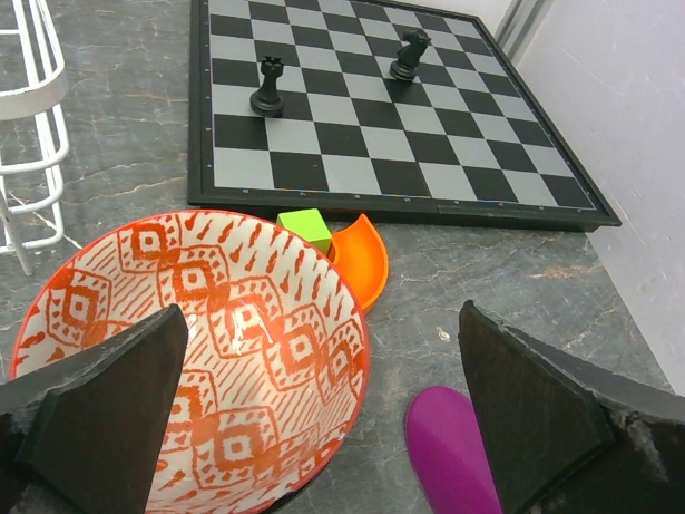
the spot at column 306, row 317 depth value: 203 millimetres
the spot at column 472, row 152 distance from lens: 374 millimetres
which nearer the spot at column 401, row 131 vs the spot at column 322, row 418: the spot at column 322, row 418
